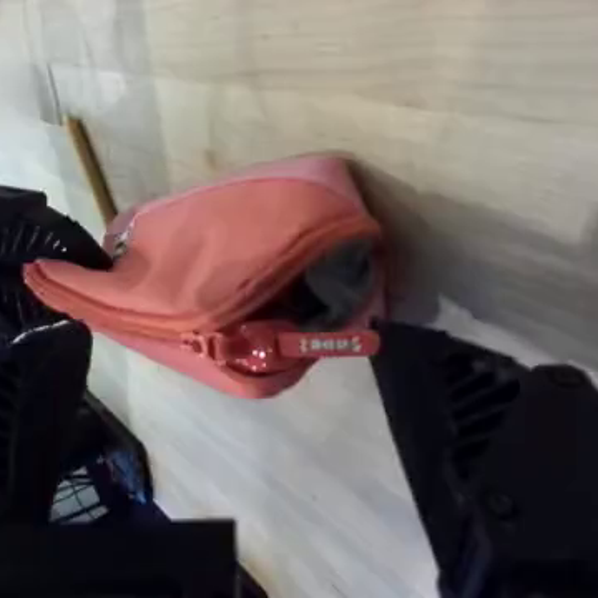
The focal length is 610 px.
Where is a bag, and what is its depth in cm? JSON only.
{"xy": [236, 293], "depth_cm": 21.3}
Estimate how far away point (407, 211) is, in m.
0.233
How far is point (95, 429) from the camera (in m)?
0.617
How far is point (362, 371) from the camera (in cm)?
28.4
